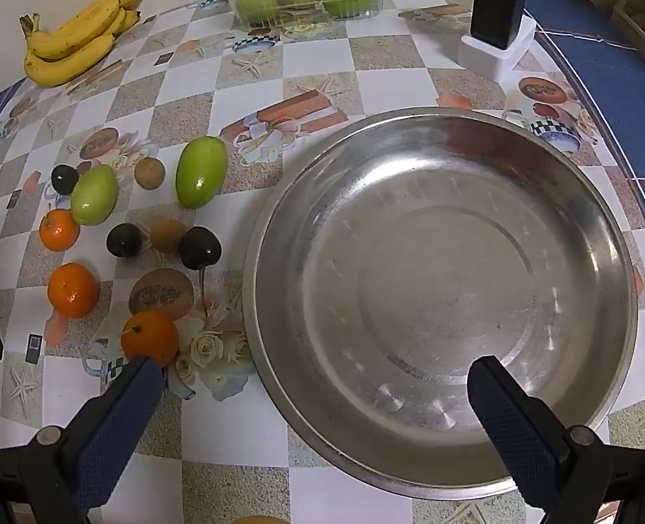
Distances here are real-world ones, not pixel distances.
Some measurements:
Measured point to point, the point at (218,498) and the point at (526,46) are 46 cm apart.
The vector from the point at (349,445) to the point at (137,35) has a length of 56 cm.
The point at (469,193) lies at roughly 23 cm from the camera.
